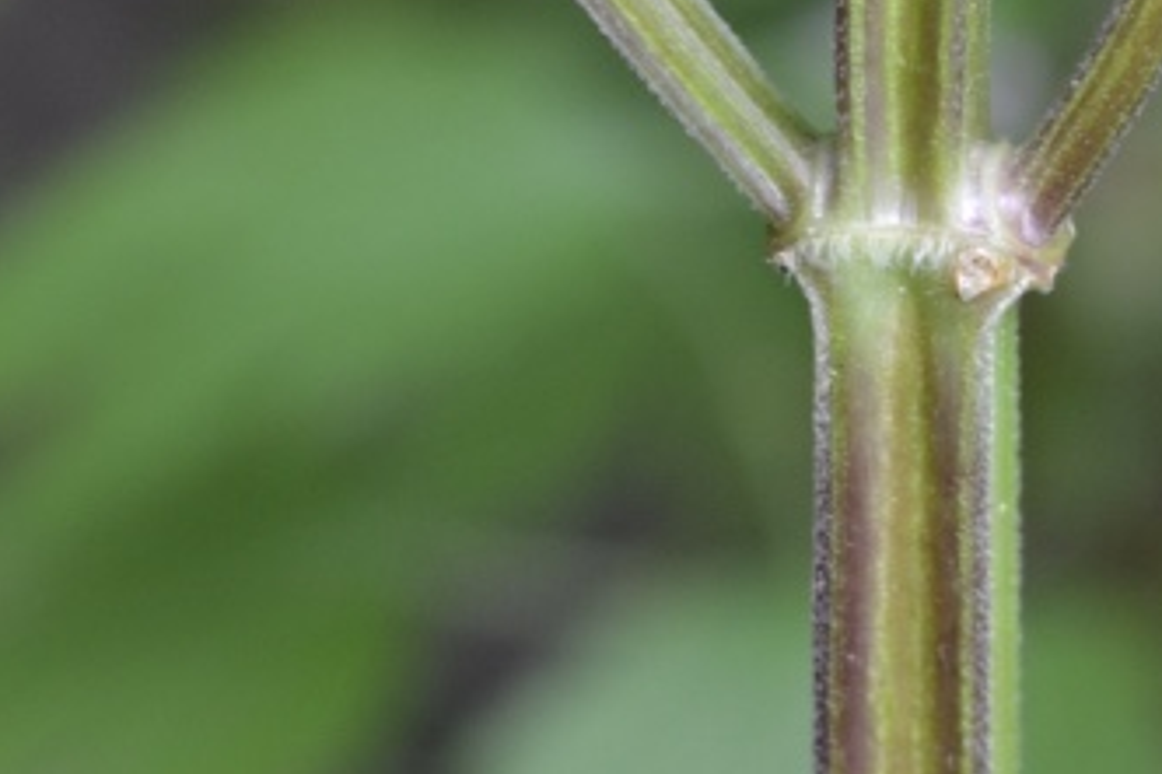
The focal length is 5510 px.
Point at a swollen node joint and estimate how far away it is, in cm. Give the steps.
Pixel: (939, 239)
Edge pixels: (778, 239), (1069, 239)
Size in pixels = 1069 - 778 = 291 px
Physical size ≈ 1.2 cm
Depth = focal length × physical size / size in pixels = 5510 × 1.2 / 291 = 22.7 cm
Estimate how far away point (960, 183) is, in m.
0.236
